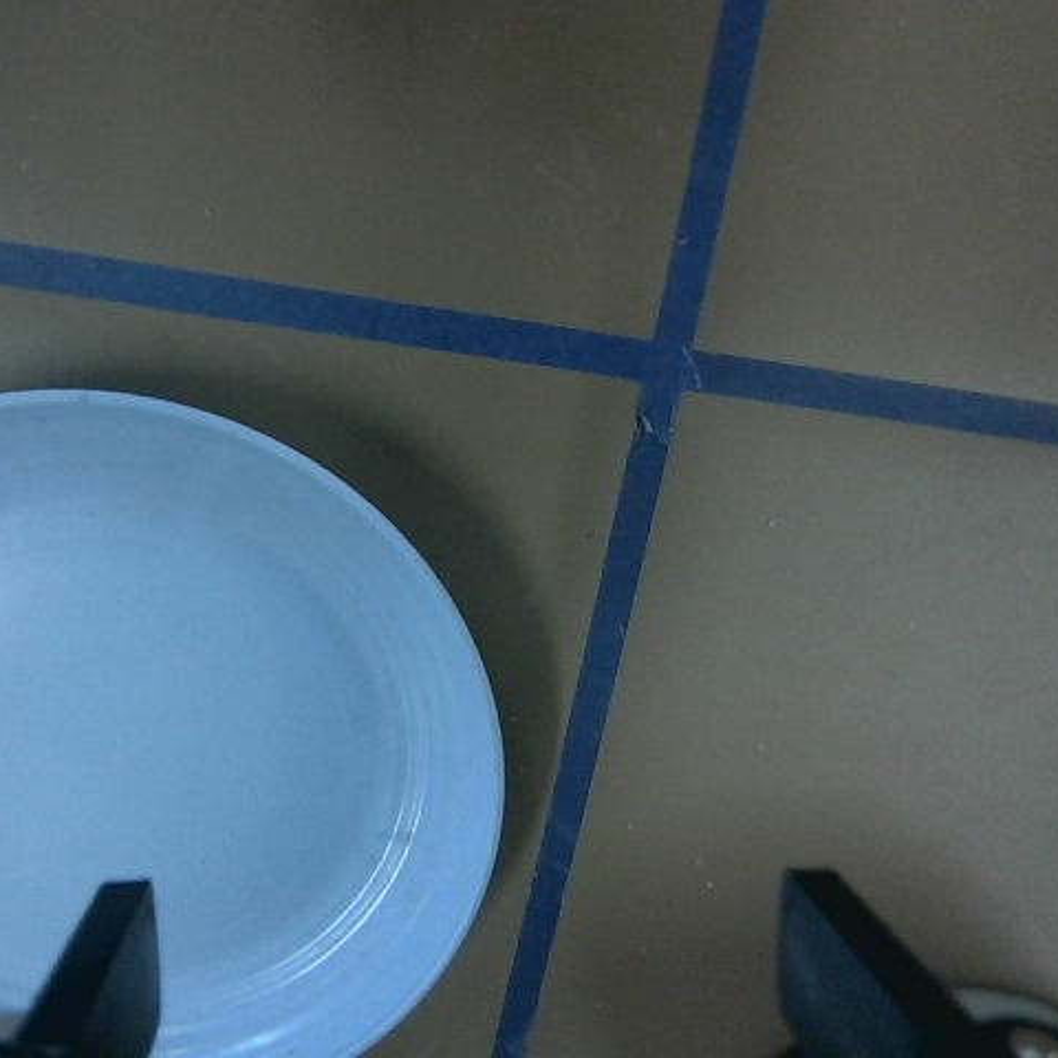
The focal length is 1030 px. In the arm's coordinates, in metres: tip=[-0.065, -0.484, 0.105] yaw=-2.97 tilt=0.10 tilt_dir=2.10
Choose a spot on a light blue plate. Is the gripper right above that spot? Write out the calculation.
Light blue plate: at (51, 644)
Going straight down, the gripper lands at: (419, 681)
Error right in the picture ≈ -0.093 m
Error up in the picture ≈ 0.009 m
Picture right, in the arm's axes = (cos(yaw), sin(yaw)) = (cos(-2.97), sin(-2.97)) = (-0.985, -0.171)
Picture up, in the arm's axes = (-sin(yaw), cos(yaw)) = (0.171, -0.985)
Move = error right · picture right + error up · picture up = -0.093 · (-0.985, -0.171) + 0.009 · (0.171, -0.985) = (0.093, 0.007) m
Goal = tip + move = (-0.065, -0.484) + (0.093, 0.007) = (0.028, -0.477) m
Length of the move = √(0.093² + 0.007²) = 0.093 m
Lined up (within 0.02 m)? 0.093 ≥ 0.02, so no
